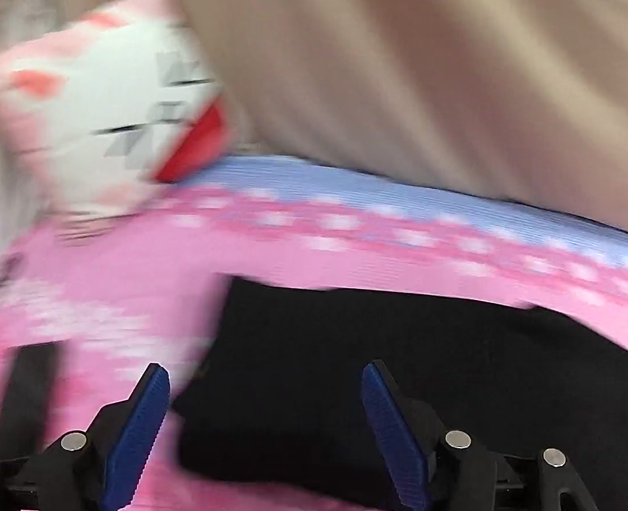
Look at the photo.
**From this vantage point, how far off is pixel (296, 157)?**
58.8cm

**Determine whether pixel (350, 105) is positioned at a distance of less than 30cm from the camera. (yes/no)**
No

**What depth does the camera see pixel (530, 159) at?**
41.8cm

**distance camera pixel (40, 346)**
26.9cm

